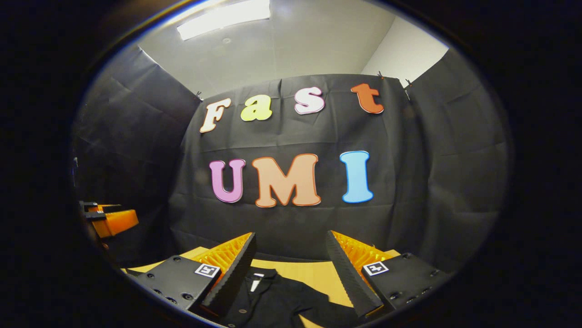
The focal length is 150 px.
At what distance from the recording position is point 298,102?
88.0 centimetres

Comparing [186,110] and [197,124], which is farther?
[197,124]

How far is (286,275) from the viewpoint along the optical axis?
0.533 m

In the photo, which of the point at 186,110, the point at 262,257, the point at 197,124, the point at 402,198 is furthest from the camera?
the point at 197,124

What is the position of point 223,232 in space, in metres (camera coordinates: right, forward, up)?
(-0.422, 0.848, -0.397)

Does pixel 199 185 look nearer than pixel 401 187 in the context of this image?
No

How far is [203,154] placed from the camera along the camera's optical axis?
968 mm

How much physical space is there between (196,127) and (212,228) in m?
0.928

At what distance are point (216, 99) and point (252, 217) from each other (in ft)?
3.854

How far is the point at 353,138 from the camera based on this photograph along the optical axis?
762mm

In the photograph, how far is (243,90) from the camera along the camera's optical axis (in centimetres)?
100.0

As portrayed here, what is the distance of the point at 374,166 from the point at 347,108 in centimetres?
44.2

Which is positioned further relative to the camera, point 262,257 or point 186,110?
point 186,110

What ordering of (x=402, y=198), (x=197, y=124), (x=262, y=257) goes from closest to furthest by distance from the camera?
(x=402, y=198) < (x=262, y=257) < (x=197, y=124)

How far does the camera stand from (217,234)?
2.797ft

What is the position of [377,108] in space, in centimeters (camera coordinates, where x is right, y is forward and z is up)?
(57.1, 74.3, 50.7)

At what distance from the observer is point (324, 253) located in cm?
70.5

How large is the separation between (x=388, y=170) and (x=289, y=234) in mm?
673

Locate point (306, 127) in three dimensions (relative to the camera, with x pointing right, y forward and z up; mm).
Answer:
(109, 833, 338)

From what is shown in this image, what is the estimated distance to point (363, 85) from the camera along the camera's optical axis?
784 mm

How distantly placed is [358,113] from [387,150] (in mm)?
308

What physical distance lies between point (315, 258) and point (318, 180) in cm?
49.5

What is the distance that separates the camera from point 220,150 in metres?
0.937
